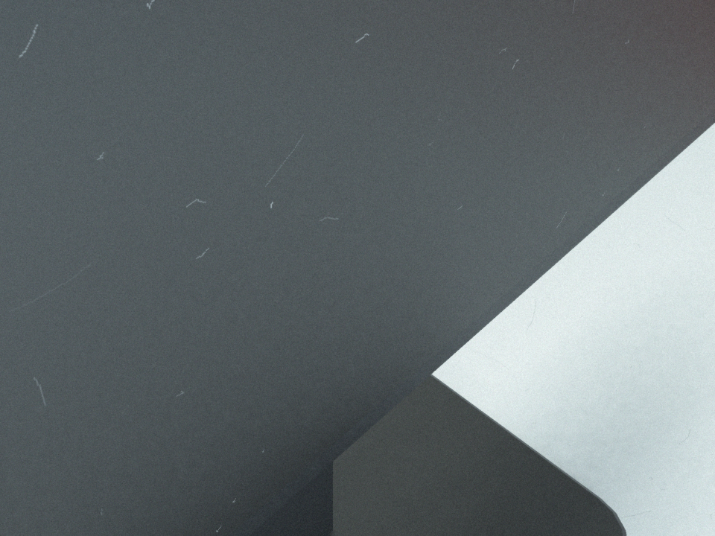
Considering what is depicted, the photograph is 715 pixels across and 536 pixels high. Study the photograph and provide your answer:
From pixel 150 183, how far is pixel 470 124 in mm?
128

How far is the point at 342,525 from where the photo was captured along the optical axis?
50.6 cm

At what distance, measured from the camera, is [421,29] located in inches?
13.29

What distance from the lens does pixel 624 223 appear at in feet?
2.05

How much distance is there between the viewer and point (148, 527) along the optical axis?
370mm

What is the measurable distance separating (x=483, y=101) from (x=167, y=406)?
127mm

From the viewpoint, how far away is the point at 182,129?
0.28 metres

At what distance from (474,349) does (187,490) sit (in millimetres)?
224

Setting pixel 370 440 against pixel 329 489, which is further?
pixel 370 440

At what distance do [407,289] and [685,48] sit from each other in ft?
0.50

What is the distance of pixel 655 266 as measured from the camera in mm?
608

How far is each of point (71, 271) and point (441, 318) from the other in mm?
188

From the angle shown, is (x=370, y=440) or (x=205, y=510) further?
(x=370, y=440)

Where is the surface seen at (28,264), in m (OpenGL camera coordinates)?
(-0.067, 0.001, -0.271)

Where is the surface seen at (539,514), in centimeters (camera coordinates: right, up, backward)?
(7.0, -9.4, -51.0)

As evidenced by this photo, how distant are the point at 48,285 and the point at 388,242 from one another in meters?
0.13

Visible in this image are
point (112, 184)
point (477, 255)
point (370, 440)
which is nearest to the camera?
point (112, 184)

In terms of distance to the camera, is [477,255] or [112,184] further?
[477,255]

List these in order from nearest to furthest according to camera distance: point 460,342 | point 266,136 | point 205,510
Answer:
point 266,136 < point 205,510 < point 460,342

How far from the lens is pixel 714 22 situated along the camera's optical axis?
1.614 feet

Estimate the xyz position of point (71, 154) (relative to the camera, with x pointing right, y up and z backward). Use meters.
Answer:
(-0.056, 0.022, -0.262)

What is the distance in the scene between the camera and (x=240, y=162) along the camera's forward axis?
30.8cm

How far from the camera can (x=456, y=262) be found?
0.43 meters
